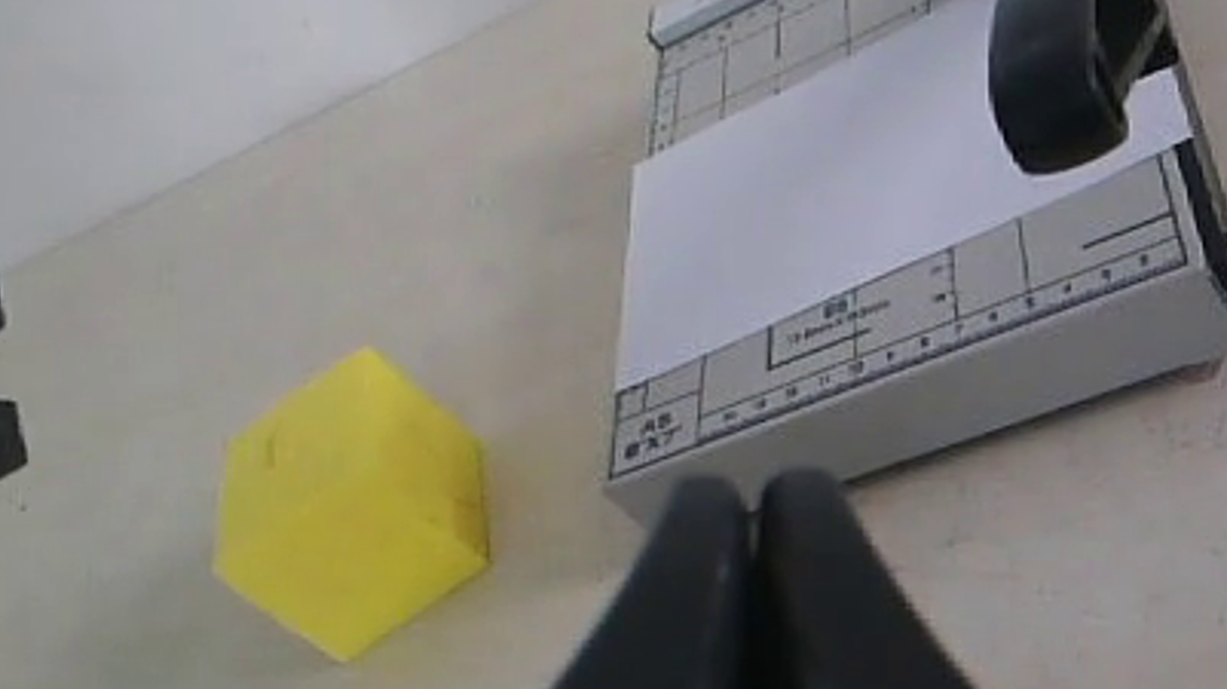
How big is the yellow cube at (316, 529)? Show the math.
Physical size ≈ 8.9 cm
Opposite edges: (230, 587), (466, 429)
Apparent size = sqrt((466 - 230)^2 + (587 - 429)^2) = 284 px
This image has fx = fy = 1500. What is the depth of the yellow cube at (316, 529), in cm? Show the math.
Depth = focal length * physical size / apparent size = 1500 * 8.9 / 284 = 47.0 cm
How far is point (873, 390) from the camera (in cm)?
39.2
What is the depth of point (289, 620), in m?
0.485
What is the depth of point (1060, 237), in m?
0.389
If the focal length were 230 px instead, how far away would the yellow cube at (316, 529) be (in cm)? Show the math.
Depth = focal length * physical size / apparent size = 230 * 8.9 / 284 = 7.2 cm
